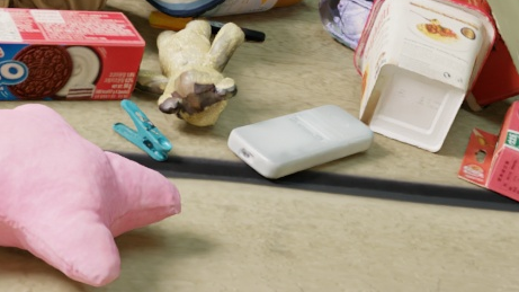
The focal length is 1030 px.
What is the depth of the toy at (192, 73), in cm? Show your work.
Edge pixels: (196, 19), (196, 126)
Physical size ≈ 9.1 cm
Apparent size = 126 − 19 = 107 px
Depth = focal length × physical size / apparent size = 1030 × 9.1 / 107 = 87.6 cm
